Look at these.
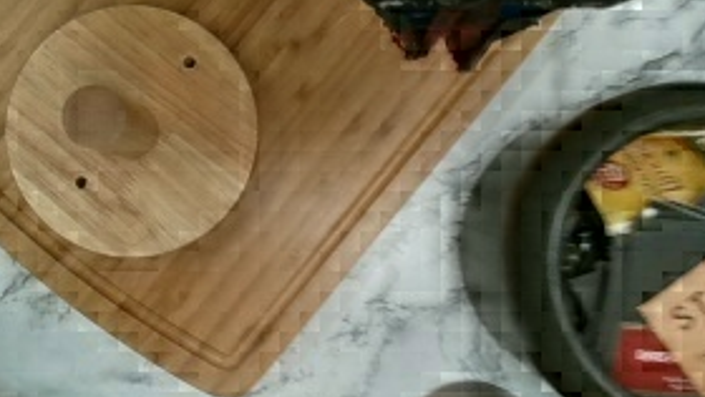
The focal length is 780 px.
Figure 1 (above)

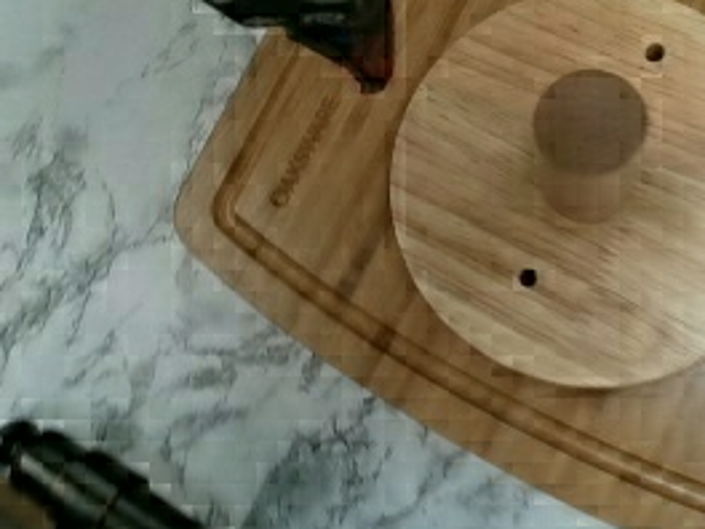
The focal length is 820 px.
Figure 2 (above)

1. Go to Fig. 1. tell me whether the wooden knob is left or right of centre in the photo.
left
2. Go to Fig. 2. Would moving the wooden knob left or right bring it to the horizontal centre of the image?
left
